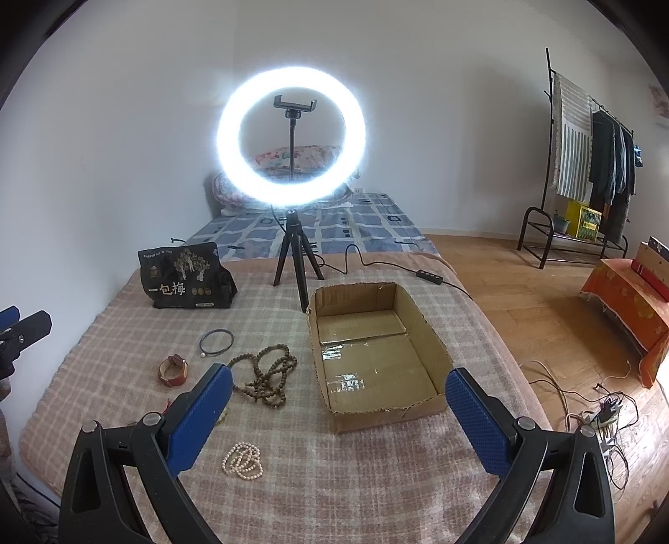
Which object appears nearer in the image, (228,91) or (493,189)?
(228,91)

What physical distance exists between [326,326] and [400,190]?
151.2cm

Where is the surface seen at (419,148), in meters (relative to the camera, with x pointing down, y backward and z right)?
(-0.973, -1.506, 0.566)

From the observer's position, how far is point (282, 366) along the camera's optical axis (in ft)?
1.29

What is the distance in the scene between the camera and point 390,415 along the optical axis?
0.26 m

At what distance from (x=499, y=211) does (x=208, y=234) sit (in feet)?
6.73

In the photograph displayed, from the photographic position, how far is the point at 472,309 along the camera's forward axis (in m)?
0.51

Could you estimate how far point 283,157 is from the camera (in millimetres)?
1109

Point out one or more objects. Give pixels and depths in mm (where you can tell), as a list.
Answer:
- white pearl strand (243,459)
- lit ring light (292,135)
- cardboard box (427,334): 376 mm

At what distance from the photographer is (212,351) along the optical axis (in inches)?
16.40

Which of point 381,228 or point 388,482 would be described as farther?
point 381,228

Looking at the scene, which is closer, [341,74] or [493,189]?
[341,74]

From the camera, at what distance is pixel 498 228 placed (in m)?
1.79

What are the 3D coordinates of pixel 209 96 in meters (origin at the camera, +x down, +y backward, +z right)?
(-1.049, -0.967, -0.685)

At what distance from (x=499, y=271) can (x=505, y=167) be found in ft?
3.01

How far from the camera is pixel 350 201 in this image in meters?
1.43

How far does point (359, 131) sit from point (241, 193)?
96.7 centimetres

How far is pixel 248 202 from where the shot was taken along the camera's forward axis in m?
1.20
